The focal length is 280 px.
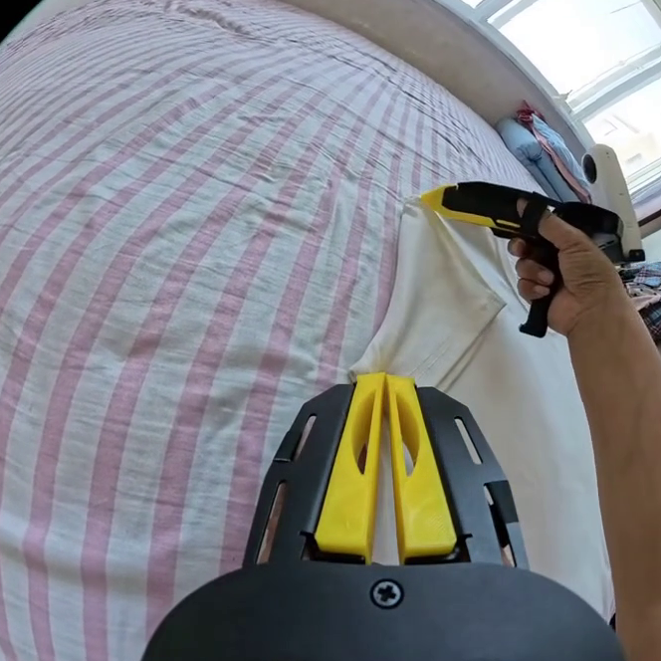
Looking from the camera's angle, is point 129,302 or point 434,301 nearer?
point 129,302

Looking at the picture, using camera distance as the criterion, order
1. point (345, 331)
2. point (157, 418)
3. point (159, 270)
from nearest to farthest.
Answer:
1. point (157, 418)
2. point (159, 270)
3. point (345, 331)

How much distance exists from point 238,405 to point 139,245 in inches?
6.31

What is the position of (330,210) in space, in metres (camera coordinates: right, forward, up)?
(-0.003, 0.334, 0.147)

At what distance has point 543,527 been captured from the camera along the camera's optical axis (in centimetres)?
24.5

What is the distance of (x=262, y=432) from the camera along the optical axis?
0.636 ft

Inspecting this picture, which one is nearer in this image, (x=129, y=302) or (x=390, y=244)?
(x=129, y=302)

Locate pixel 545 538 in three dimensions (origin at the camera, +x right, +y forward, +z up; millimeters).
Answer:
(289, 237, -279)

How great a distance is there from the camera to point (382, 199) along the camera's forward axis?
40.0 centimetres

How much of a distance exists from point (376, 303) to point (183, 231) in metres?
0.20

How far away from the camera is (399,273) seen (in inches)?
12.55

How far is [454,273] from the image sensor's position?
366 millimetres

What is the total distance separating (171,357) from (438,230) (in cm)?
38.1

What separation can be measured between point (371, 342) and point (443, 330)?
0.10 m

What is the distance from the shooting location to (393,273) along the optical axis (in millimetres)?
334

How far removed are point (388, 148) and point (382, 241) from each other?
11.42 inches

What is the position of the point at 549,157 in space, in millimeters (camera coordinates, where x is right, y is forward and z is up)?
(1224, 1187, 1112)

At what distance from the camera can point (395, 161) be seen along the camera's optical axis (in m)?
0.48

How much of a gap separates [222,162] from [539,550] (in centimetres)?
63.1

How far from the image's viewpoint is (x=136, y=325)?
18.6 cm

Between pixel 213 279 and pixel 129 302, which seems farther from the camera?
pixel 213 279

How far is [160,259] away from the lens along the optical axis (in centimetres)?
21.4

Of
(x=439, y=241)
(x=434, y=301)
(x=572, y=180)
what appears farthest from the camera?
(x=572, y=180)
